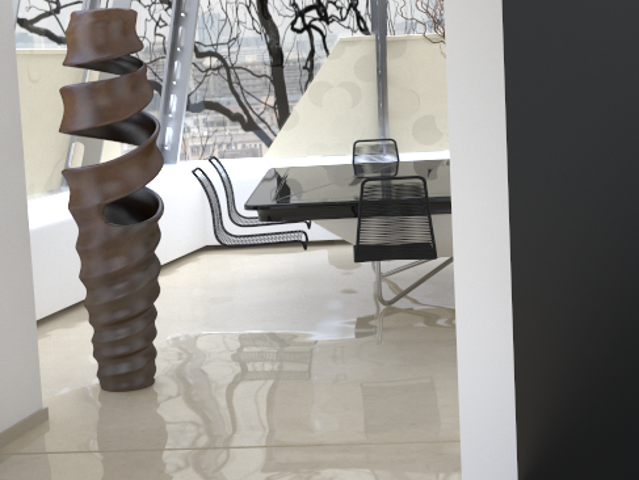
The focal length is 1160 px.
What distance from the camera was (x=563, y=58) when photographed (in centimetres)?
164

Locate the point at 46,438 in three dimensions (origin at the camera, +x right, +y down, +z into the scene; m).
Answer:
(-1.16, 0.84, 4.90)

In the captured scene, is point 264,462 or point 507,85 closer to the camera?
point 507,85

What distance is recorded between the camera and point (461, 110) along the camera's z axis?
310 centimetres

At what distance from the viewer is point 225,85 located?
10042mm

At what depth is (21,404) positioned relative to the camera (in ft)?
16.3

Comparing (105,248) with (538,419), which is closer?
(538,419)

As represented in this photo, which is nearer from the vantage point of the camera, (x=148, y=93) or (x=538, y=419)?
(x=538, y=419)

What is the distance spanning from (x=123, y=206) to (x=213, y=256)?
12.5 ft

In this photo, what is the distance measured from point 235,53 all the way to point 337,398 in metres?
5.19

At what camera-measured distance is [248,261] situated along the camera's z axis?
30.3 ft

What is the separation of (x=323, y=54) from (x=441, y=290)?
301cm

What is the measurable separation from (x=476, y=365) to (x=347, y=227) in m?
3.66

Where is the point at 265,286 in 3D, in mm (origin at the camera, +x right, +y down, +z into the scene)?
(-379, 324, 8149)

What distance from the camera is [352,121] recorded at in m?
10.1

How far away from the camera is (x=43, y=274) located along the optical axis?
23.4ft

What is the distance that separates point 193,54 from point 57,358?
427cm

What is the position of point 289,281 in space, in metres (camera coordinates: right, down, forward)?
(-0.22, 0.29, 8.30)

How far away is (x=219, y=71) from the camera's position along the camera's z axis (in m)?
9.98

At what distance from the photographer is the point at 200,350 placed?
6344 mm

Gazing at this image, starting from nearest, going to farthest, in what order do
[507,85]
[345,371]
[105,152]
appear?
[507,85], [345,371], [105,152]

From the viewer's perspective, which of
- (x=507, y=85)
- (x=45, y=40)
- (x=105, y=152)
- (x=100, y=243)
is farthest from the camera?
(x=105, y=152)

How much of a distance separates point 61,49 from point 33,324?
3.18m
